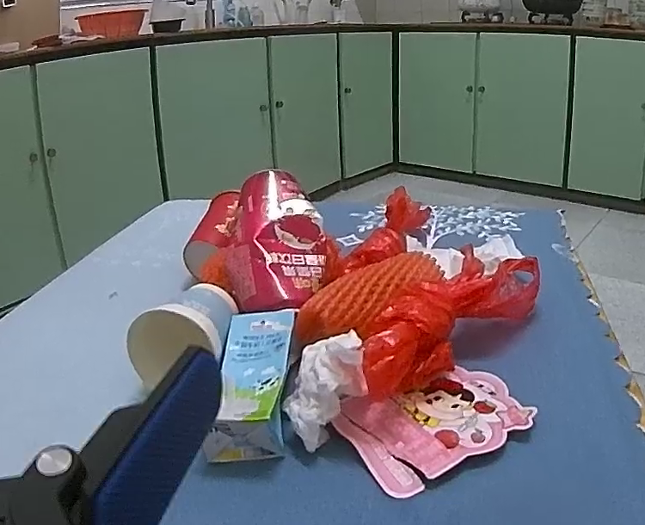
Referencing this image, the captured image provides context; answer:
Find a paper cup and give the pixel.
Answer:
[180, 338]

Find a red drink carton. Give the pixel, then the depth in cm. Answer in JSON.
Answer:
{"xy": [279, 243], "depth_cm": 43.3}

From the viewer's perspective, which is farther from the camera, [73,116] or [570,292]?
[73,116]

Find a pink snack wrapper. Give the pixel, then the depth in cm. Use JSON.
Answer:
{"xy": [438, 429], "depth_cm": 29.9}

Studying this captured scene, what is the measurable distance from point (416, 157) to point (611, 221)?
1.088 meters

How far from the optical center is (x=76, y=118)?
59.46 inches

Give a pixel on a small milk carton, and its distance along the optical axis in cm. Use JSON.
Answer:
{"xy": [253, 390], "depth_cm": 31.6}

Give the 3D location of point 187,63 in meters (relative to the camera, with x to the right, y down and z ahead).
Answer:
(-0.499, -0.675, 1.736)

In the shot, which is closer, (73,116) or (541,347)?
(541,347)

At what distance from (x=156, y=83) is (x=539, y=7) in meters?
1.751

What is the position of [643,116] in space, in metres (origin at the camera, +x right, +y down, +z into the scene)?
(1.295, -0.586, 1.812)

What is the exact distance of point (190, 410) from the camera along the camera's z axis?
10.4 centimetres

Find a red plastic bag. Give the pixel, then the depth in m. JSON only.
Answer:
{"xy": [438, 304], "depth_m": 0.348}

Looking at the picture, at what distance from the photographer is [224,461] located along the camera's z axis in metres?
0.301

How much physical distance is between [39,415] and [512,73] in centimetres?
230.8

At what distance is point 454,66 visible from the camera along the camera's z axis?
2352mm

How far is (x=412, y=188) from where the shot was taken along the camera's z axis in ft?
8.278

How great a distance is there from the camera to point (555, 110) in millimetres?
2075

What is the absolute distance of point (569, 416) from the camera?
0.302 m

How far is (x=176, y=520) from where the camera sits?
260 mm

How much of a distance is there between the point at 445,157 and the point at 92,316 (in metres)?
2.322
